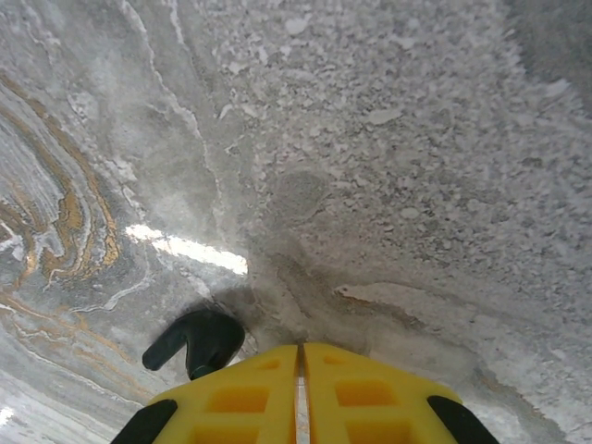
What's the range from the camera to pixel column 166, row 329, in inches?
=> About 3.8 inches.
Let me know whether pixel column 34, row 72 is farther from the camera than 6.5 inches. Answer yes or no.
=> No
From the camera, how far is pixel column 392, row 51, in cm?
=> Around 6.4 centimeters.
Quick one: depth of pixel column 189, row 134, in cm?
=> Close to 7.6 centimeters.
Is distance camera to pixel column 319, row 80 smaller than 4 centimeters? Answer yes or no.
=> No
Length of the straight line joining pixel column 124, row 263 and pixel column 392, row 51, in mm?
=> ~78 millimeters
